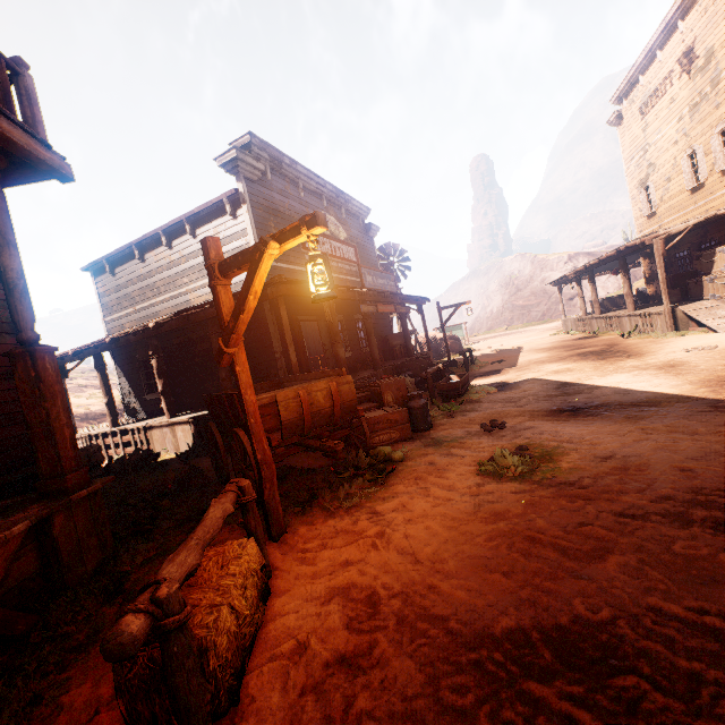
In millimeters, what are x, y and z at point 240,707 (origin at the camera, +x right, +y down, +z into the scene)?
(-703, 1992, 2094)

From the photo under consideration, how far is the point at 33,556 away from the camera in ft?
11.6

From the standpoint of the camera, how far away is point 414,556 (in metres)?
3.20

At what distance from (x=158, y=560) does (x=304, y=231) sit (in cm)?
396

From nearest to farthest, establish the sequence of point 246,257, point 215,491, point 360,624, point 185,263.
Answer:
1. point 360,624
2. point 246,257
3. point 215,491
4. point 185,263

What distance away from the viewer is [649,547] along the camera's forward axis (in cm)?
268

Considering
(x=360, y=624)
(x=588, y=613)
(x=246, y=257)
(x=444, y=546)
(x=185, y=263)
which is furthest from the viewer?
(x=185, y=263)

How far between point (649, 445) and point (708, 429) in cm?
85

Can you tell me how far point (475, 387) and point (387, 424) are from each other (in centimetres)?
453

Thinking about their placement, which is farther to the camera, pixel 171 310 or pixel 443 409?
pixel 171 310

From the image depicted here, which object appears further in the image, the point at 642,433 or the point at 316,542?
the point at 642,433

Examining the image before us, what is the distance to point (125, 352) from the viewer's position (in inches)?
547

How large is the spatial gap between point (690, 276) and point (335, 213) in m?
15.8

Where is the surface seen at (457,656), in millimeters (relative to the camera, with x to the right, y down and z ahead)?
(553, 1720, 2121)

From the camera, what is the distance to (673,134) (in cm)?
1675

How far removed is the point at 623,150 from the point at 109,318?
2822cm

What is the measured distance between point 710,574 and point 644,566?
344 millimetres

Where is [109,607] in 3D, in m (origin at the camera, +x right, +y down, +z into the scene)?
(-2.36, 2.28, 3.37)

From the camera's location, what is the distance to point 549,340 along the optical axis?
70.9 feet

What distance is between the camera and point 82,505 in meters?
4.04

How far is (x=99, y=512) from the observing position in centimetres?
427

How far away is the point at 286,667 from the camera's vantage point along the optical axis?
89.9 inches

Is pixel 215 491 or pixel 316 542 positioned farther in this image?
pixel 215 491
